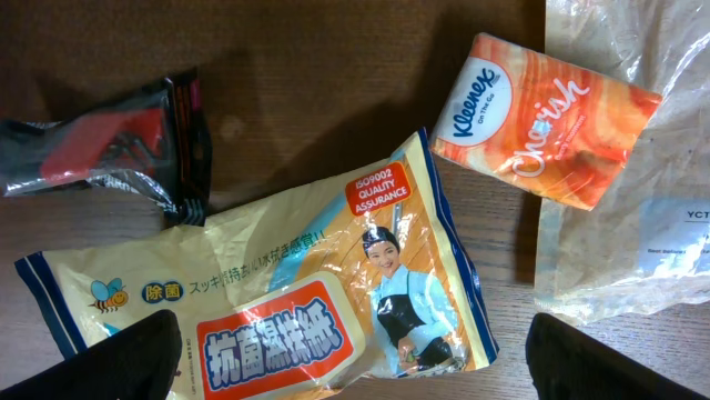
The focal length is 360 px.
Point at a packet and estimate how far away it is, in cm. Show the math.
Pixel: (540, 123)
Edge pixels: (452, 91), (628, 156)
Size in pixels = sqrt((628 - 452)**2 + (156 - 91)**2) = 188 px
Real size ~ 7.4 cm
Depth = focal length * real size / size in pixels = 360 * 7.4 / 188 = 14.2 cm
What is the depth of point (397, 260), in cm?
17.1
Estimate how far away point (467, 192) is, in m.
0.19
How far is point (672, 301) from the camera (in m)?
0.17
